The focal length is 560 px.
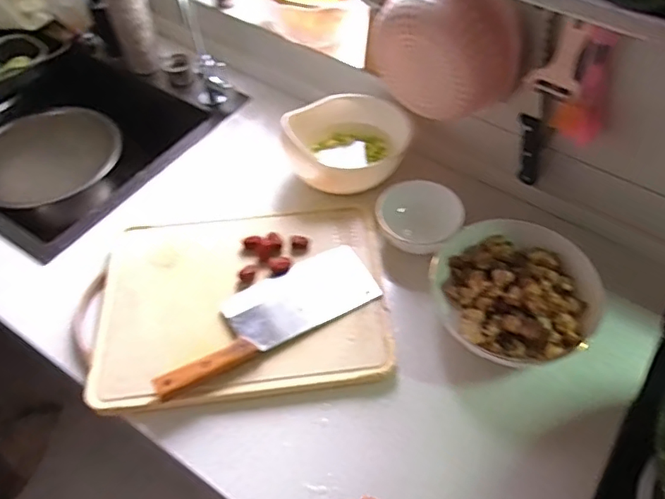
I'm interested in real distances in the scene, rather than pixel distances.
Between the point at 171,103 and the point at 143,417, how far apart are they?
837 mm

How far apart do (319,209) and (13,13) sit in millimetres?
809

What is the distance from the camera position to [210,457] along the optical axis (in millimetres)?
645

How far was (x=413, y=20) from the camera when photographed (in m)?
0.705

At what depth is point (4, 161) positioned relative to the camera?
119.6cm

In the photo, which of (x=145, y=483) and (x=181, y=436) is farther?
(x=145, y=483)

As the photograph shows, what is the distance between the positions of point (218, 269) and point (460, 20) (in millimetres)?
450

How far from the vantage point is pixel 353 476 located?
628mm

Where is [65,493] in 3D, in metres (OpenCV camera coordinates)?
(-0.659, 0.606, 1.442)

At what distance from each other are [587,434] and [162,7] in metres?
1.046

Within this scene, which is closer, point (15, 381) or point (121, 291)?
point (121, 291)

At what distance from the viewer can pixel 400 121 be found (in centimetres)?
89.1

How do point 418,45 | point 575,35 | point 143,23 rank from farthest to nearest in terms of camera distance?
point 143,23 > point 418,45 > point 575,35

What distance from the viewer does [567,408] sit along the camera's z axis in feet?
2.177

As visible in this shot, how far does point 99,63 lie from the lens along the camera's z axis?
1.178m

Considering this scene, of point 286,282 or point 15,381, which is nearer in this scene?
point 286,282

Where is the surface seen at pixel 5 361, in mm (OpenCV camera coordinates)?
(-860, 297, 1547)

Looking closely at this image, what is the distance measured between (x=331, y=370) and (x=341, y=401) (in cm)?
3.8

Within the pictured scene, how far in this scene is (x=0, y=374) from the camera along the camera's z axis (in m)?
1.549

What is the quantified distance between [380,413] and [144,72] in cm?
80.2

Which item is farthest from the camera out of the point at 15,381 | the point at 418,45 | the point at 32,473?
the point at 15,381

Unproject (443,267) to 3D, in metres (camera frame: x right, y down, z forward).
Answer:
(0.153, 0.024, 0.752)

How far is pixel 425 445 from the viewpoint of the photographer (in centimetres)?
64.9
